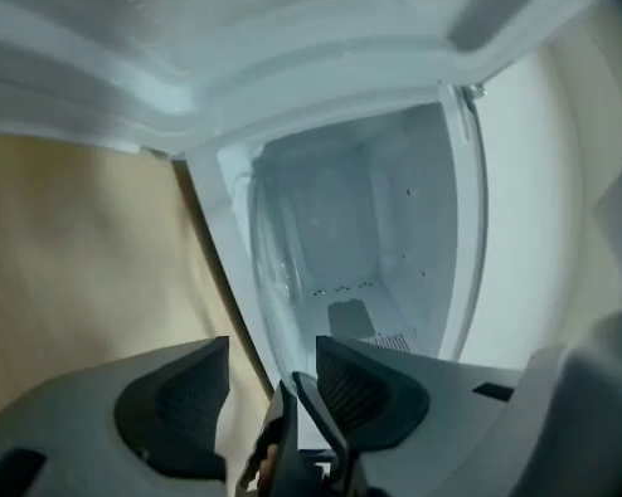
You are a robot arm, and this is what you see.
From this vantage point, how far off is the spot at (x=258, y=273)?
17.3 cm from the camera.
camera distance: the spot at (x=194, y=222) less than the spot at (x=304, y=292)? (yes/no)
yes
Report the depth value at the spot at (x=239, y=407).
Its depth is about 16.6 cm.
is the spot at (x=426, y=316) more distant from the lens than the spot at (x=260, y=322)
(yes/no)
yes
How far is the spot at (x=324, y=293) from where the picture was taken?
41.8 cm from the camera.
